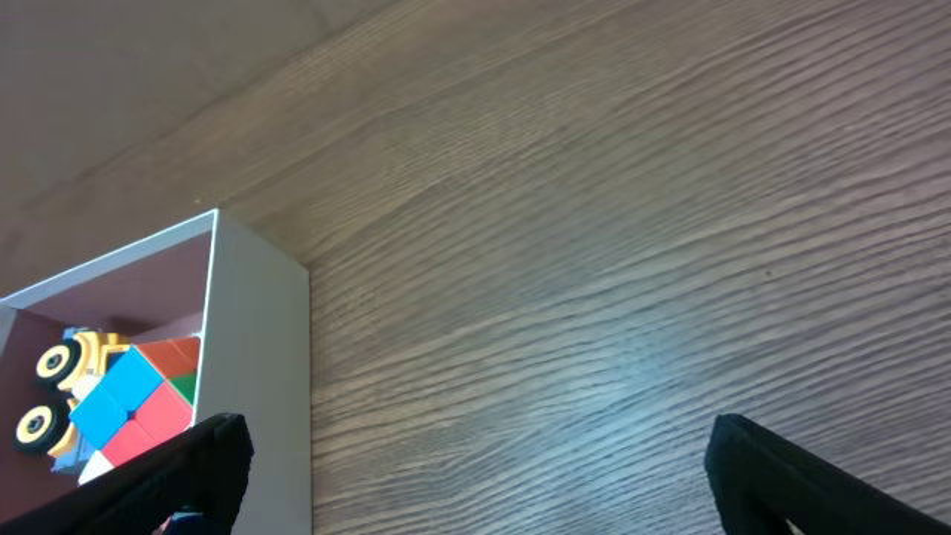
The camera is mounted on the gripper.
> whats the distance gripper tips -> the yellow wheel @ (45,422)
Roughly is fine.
Around 35 cm
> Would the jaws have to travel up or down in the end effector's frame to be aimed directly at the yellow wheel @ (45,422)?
Down
